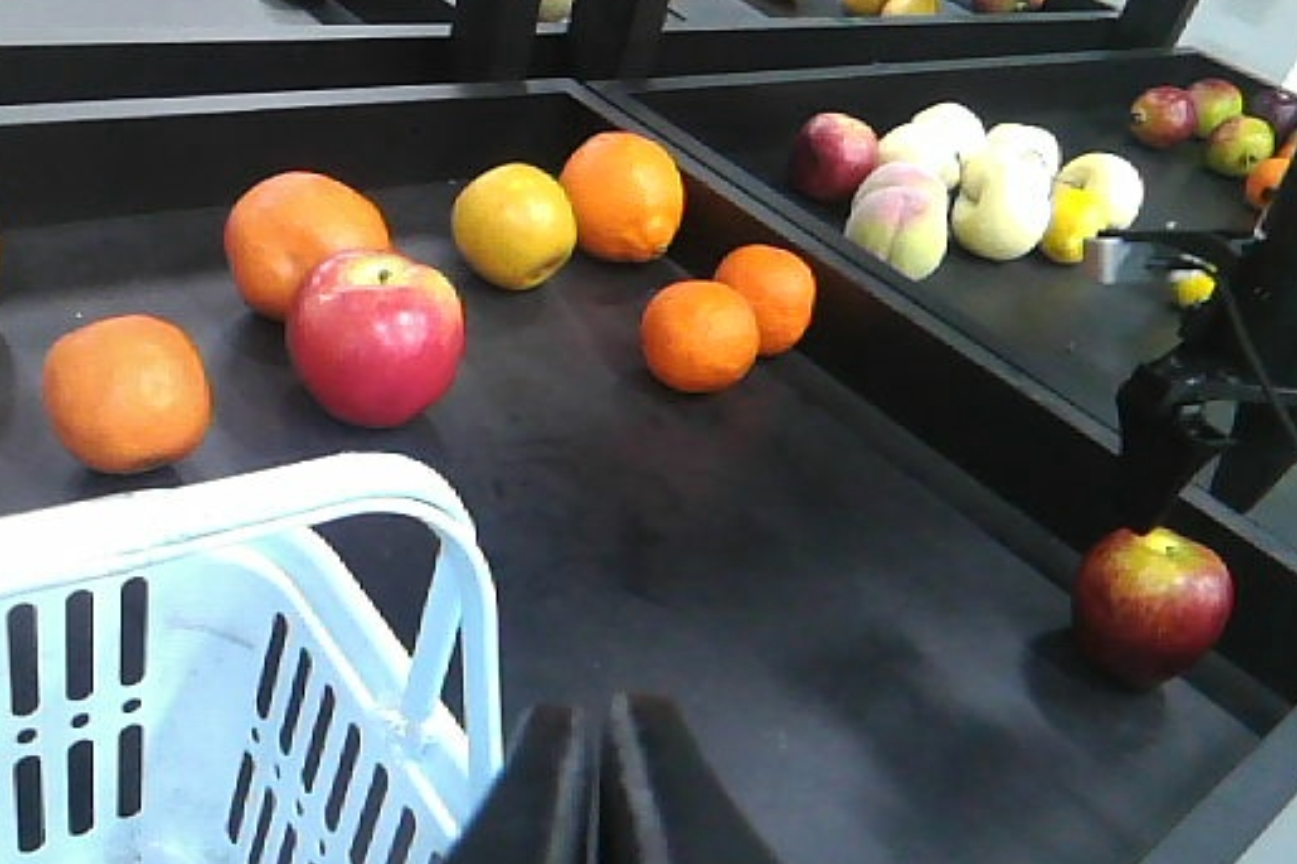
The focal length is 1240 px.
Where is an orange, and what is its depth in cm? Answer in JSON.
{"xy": [127, 376], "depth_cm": 57.5}
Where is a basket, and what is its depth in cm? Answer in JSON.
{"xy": [137, 746], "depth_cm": 43.3}
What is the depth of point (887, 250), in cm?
99.4
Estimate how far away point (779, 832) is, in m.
0.54
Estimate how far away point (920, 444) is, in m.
0.83
